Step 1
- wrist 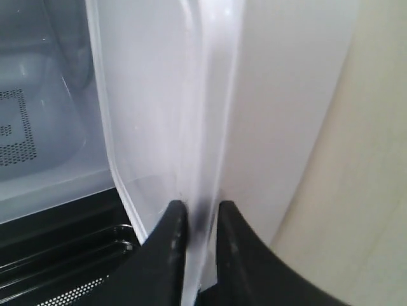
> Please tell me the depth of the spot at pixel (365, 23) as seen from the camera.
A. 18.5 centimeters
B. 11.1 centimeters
B
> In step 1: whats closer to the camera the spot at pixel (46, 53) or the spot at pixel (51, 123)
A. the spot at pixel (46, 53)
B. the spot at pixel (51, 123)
B
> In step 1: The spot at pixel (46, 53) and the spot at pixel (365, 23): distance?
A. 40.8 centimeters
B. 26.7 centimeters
A
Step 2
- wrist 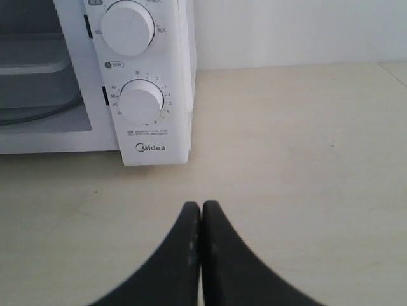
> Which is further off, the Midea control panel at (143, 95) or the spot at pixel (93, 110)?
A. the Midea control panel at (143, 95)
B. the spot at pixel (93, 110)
B
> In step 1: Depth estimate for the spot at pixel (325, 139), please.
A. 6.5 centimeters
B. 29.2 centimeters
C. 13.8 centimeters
C
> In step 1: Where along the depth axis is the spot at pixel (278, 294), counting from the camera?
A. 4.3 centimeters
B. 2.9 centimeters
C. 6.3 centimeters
C
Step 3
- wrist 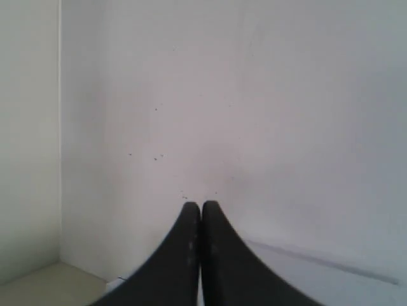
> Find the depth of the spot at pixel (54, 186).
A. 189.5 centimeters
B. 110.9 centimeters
B
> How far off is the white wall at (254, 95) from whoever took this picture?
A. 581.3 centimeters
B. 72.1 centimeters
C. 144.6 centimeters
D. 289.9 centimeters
B
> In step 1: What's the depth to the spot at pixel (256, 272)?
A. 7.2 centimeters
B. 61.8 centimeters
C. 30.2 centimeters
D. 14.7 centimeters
A
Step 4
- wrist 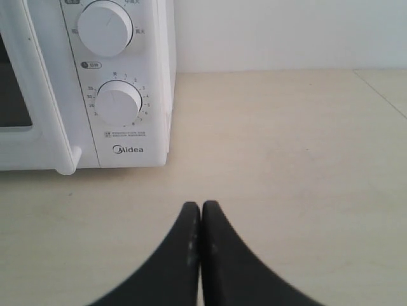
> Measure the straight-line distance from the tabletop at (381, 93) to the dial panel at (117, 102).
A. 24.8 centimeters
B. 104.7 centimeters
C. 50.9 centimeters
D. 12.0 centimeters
C
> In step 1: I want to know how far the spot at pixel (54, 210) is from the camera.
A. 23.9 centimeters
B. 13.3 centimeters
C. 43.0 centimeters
A
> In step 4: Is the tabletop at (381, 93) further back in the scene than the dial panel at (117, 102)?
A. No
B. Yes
B
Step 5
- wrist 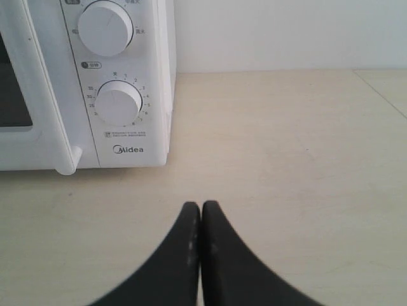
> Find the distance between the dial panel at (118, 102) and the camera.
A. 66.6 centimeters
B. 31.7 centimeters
B
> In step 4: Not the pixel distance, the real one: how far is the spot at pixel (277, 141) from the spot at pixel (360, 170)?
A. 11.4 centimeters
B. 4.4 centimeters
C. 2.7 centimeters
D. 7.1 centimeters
A
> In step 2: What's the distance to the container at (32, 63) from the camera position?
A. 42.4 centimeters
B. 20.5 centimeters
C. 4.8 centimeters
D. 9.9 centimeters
A
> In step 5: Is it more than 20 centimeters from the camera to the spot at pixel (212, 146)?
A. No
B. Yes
B
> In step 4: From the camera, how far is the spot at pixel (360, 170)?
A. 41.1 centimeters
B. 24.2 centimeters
A
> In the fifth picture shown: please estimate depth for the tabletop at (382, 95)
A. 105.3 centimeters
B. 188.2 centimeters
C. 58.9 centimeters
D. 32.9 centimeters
C
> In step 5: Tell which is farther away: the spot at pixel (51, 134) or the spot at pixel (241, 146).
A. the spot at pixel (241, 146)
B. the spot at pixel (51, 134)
A
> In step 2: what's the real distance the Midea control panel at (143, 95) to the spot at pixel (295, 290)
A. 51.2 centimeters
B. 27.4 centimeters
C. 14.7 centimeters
B
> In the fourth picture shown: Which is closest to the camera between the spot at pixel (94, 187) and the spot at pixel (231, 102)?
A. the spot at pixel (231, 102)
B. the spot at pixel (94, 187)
B
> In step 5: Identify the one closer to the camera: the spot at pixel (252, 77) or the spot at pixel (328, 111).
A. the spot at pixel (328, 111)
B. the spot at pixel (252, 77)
A
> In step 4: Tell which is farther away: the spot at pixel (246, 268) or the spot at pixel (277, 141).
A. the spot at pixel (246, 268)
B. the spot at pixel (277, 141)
B
